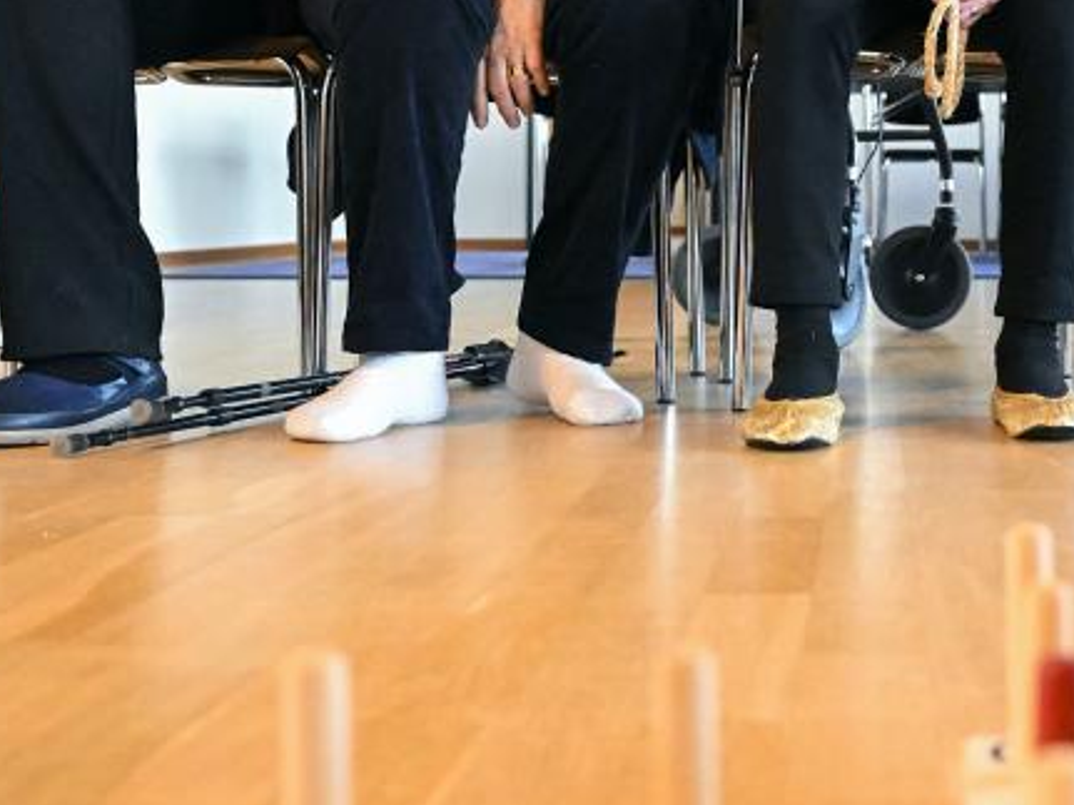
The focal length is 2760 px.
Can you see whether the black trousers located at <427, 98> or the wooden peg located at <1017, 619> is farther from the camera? The black trousers
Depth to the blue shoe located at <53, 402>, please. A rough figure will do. 2.8 meters
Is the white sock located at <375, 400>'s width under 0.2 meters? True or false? True
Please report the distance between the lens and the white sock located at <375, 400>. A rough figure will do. 2.9 meters
